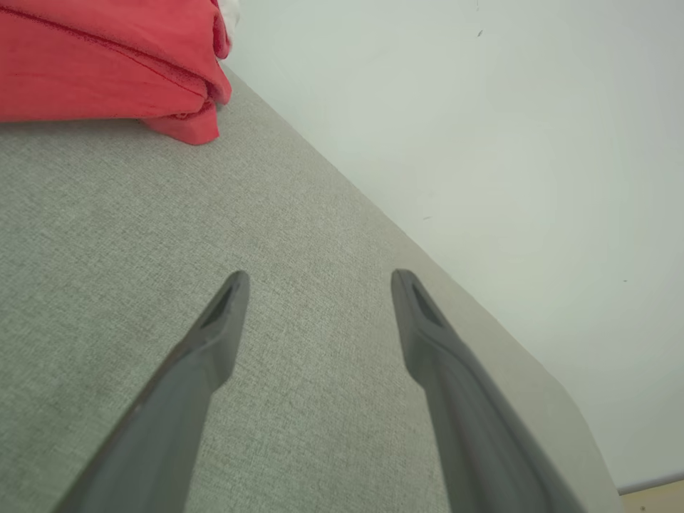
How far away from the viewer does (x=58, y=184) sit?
0.168 m

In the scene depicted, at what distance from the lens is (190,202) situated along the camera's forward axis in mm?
223

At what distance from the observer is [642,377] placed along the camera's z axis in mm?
870

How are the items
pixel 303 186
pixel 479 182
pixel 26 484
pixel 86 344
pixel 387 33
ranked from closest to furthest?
pixel 26 484 < pixel 86 344 < pixel 303 186 < pixel 387 33 < pixel 479 182

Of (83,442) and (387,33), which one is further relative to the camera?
(387,33)

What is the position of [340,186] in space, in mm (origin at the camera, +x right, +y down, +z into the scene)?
(-2, -85, 429)

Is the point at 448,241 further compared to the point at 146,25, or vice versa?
the point at 448,241

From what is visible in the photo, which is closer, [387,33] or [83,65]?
[83,65]

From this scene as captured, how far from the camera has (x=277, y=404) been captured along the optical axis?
18.9 centimetres

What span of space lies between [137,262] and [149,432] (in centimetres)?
14.2

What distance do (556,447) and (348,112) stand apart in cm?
57.6

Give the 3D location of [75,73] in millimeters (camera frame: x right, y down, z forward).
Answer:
(-136, -94, 166)

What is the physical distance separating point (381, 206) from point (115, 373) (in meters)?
0.603

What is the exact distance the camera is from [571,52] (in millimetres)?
545

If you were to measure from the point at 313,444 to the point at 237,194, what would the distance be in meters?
0.182

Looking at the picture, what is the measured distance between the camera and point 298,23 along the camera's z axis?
1.805 ft

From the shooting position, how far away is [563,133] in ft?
1.985

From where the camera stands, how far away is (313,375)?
0.710 ft

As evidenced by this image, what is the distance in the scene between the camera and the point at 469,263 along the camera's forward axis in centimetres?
74.8

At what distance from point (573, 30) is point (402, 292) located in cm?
64.1

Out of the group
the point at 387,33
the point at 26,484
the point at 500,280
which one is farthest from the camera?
the point at 500,280

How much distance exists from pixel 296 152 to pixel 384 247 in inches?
5.79

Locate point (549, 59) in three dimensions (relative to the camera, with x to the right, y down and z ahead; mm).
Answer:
(318, -302, 553)
